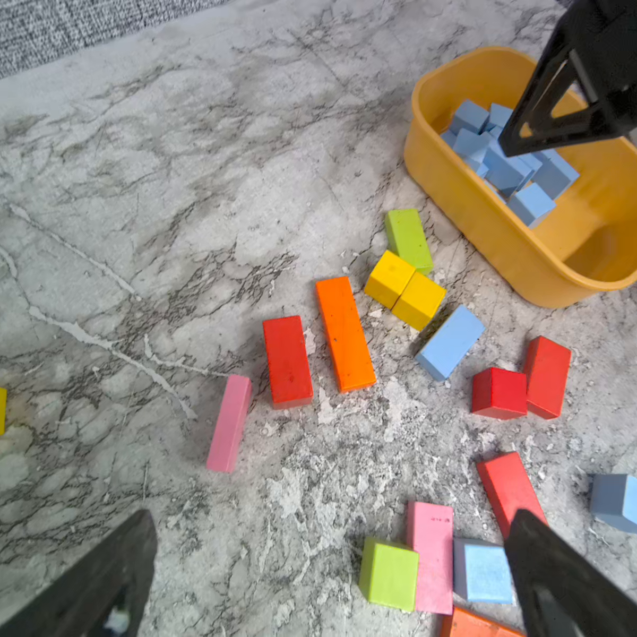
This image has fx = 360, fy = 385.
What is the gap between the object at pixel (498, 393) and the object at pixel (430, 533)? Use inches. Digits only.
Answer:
2.7
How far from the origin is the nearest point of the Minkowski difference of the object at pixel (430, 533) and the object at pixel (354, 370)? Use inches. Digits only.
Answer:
3.1
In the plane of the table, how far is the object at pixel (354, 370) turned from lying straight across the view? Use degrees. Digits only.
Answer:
76
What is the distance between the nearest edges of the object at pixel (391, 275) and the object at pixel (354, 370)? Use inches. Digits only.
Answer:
0.6
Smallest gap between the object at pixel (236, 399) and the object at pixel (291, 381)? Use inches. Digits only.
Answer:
0.5
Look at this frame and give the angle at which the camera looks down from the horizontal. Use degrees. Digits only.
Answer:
67
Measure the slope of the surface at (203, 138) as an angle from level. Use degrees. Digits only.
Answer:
0
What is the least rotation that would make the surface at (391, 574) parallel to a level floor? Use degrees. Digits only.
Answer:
1
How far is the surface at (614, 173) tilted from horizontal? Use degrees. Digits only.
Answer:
83
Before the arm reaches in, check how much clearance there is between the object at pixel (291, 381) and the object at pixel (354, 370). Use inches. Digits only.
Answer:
0.9
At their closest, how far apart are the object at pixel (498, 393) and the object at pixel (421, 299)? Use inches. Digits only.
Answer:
2.1
